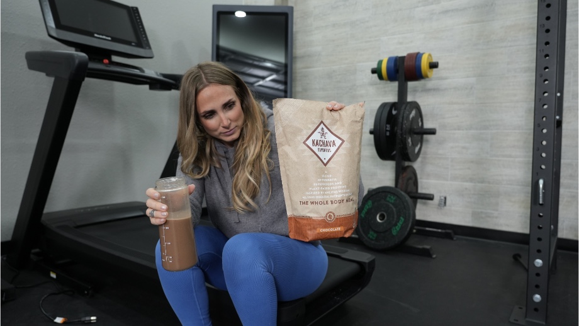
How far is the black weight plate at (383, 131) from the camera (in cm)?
263.1
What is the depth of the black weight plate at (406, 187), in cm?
279.9
